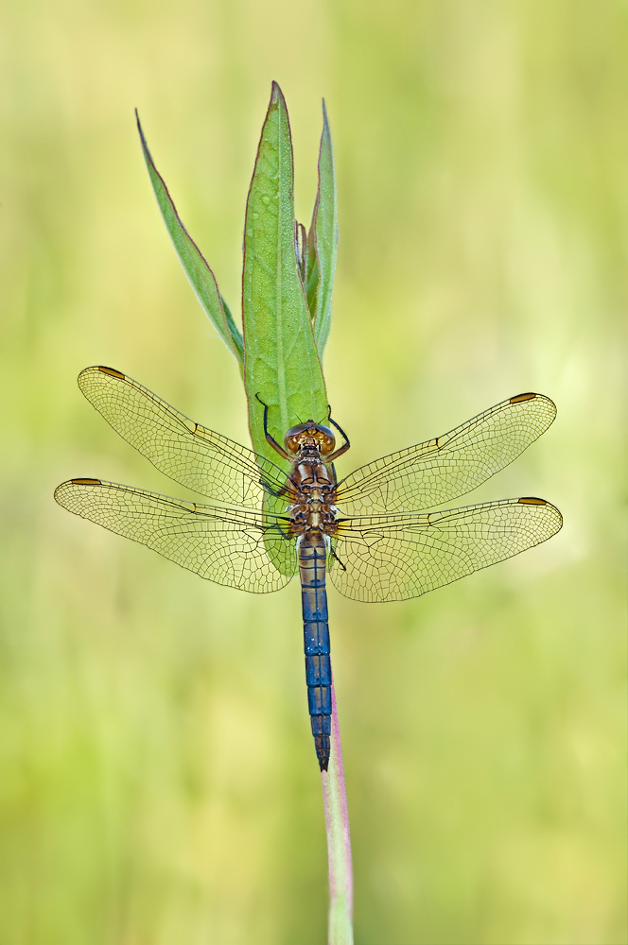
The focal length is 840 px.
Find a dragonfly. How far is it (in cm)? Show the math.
Position in the image: (316, 509)
Edges: (55, 490), (558, 528)
Size in pixels = sqrt((558 - 55)^2 + (528 - 490)^2) = 504 px
Physical size ≈ 6.6 cm
Distance from the camera = focal length * physical size / size in pixels = 840 * 6.6 / 504 = 11.0 cm
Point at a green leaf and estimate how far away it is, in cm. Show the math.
Position in the image: (276, 305)
Edges: (272, 86), (284, 570)
Size in pixels = sqrt((284 - 272)^2 + (570 - 86)^2) = 484 px
Physical size ≈ 5.0 cm
Distance from the camera = focal length * physical size / size in pixels = 840 * 5.0 / 484 = 8.7 cm
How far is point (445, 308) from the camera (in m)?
0.141
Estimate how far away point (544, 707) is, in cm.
12.5
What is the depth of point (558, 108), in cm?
14.4
